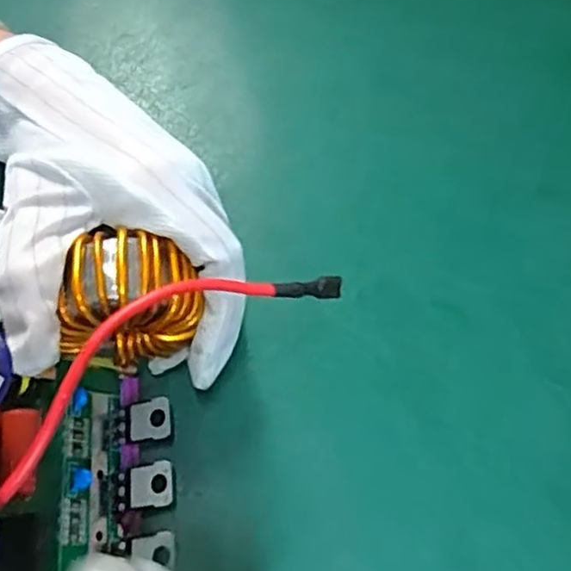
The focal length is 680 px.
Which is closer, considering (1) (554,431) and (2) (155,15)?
(1) (554,431)

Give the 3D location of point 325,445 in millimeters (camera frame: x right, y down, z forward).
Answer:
(16, 64, 309)

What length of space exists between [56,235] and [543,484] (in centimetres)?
22.2

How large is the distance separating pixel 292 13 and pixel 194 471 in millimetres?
276

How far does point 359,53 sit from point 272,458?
23.4cm

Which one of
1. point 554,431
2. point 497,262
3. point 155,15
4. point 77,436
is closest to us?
point 77,436

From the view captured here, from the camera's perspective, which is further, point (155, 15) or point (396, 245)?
point (155, 15)

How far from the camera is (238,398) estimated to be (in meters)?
0.310

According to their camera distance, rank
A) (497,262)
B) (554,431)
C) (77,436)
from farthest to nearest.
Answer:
1. (497,262)
2. (554,431)
3. (77,436)

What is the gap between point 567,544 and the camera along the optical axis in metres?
0.303

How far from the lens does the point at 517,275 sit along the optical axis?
34.6cm

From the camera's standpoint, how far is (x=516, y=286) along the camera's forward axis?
1.128ft

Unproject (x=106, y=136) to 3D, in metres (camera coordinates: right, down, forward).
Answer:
(-0.072, -0.060, 0.263)

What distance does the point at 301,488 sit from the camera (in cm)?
29.9

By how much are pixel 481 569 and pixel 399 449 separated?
0.051m

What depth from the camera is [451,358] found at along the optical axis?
1.072 feet

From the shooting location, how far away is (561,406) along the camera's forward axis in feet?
1.054

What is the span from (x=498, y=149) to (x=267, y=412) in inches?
7.54

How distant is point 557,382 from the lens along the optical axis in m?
0.325

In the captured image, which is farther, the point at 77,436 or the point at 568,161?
the point at 568,161

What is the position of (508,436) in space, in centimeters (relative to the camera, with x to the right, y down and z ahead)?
(9.4, 6.0, 31.7)

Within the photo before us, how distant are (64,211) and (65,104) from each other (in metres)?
0.048

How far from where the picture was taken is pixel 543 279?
34.6 cm
